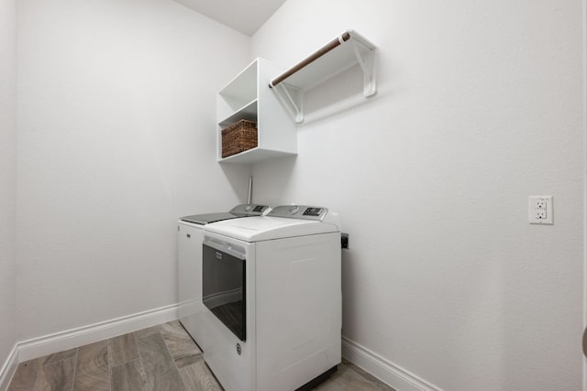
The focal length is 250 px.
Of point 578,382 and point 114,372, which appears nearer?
point 578,382

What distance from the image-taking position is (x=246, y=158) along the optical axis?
2.20m

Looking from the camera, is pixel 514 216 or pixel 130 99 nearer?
pixel 514 216

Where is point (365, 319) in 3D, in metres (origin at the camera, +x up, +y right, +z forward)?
(-0.73, 0.43, 1.48)

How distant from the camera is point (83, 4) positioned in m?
1.76

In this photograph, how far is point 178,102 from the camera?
2.15 metres

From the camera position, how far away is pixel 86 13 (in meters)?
1.77

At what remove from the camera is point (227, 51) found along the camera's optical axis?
8.04 feet

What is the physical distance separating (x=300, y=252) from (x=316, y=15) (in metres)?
1.69

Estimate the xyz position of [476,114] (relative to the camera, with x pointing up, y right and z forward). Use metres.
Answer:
(0.34, 0.77, 1.05)

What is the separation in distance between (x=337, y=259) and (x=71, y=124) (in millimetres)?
1976

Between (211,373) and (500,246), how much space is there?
1.59 m

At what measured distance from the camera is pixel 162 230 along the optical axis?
2.06m

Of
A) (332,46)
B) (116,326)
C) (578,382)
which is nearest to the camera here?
(578,382)

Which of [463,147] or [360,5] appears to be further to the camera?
[360,5]

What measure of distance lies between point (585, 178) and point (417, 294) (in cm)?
81

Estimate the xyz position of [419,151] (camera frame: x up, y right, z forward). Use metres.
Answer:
(0.22, 0.63, 1.24)

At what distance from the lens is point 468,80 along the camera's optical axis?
42.3 inches

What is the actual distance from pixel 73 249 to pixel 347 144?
1.96m

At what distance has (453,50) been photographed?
1120mm

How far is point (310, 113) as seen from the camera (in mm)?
1864

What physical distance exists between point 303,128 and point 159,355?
183 cm

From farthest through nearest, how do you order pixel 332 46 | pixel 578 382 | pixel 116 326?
pixel 116 326
pixel 332 46
pixel 578 382
